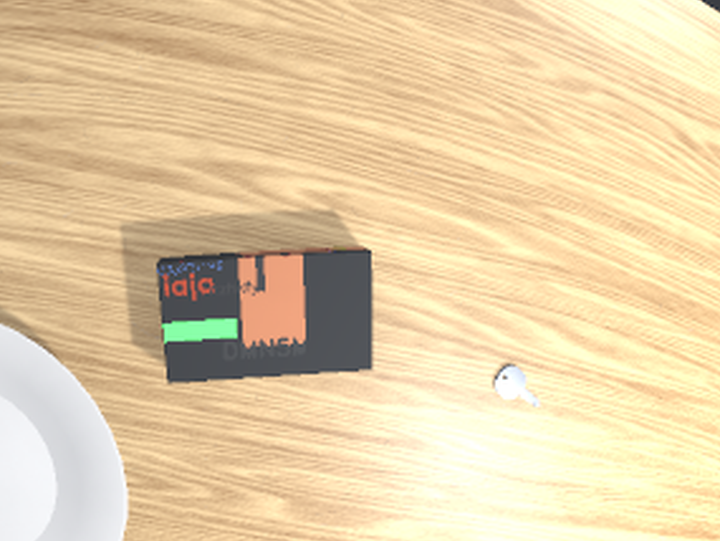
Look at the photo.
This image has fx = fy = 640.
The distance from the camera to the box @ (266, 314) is 15.1 inches.
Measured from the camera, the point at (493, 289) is 17.7 inches away.
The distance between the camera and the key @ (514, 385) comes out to 18.1 inches.
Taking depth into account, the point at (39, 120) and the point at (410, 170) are 9.6 inches apart.
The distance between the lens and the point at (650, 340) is 19.1 inches.
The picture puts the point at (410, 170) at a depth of 16.7 inches.
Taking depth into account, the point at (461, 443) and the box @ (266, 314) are 7.2 inches apart.
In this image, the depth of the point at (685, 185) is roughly 18.7 inches.
